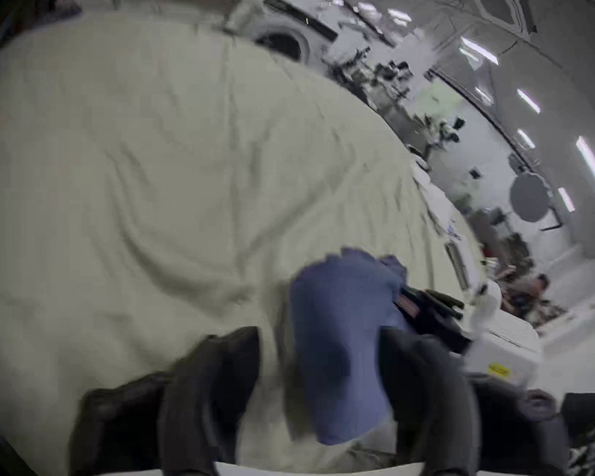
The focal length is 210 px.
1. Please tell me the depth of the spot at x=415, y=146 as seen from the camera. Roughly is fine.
About 400 cm.
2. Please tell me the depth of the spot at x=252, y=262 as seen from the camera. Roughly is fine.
About 17 cm.
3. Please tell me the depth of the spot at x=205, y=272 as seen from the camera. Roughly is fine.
About 15 cm.
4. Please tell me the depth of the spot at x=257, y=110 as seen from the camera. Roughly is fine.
About 29 cm.
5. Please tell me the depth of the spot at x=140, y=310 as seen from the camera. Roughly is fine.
About 11 cm.
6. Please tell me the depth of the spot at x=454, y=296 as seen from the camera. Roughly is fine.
About 41 cm.
